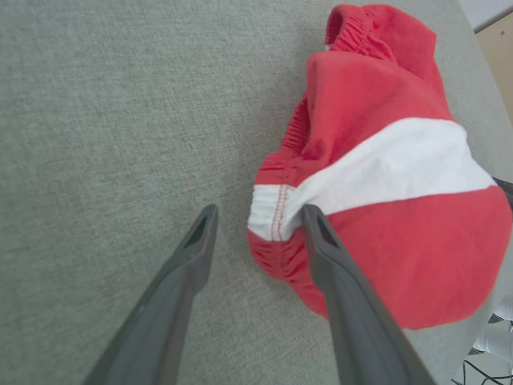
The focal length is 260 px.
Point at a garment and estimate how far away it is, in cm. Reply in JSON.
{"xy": [373, 161], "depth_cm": 11.0}
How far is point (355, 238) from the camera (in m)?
0.11
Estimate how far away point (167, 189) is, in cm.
10.9
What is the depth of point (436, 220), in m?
0.11
